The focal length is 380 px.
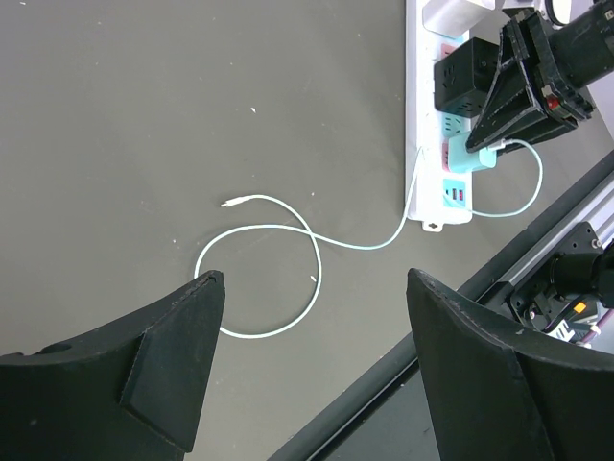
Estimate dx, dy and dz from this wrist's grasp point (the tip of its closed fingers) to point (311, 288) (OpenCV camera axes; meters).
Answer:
(-0.002, 0.041, 0.243)

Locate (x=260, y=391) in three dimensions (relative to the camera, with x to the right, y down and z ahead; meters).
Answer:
(-0.050, 0.156, 0.363)

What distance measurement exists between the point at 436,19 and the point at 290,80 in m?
0.19

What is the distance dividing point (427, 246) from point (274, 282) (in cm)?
19.3

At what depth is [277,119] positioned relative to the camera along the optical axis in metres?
0.40

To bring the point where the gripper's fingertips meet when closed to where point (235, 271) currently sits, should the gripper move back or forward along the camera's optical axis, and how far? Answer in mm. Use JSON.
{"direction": "forward", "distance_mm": 216}

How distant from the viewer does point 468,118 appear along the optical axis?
447 millimetres

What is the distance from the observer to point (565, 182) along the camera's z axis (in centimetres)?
55.2

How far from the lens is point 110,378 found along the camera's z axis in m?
0.07

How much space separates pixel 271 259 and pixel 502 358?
0.32m

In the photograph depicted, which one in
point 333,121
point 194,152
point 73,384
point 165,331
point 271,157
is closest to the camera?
point 73,384

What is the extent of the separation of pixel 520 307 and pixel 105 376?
51.9 cm

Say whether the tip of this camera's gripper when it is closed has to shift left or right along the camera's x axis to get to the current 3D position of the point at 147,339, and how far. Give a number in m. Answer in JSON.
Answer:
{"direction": "left", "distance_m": 0.038}

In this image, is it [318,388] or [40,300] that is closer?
[40,300]

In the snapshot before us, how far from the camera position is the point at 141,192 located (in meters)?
0.34

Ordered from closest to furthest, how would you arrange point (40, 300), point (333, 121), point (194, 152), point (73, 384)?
point (73, 384) < point (40, 300) < point (194, 152) < point (333, 121)

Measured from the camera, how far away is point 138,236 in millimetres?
337

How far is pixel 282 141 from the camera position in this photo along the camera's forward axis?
39.6 centimetres

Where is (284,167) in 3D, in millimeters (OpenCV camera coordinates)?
(-29, -67, 394)

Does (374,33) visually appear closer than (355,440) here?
No

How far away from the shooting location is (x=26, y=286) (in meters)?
0.30

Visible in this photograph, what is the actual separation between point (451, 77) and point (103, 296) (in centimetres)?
41.6

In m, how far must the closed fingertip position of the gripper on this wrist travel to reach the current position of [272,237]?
0.24

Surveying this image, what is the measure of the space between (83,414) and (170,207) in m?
0.31

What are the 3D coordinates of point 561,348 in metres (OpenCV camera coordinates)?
(0.049, 0.023, 0.072)

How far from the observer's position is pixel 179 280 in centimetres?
34.6
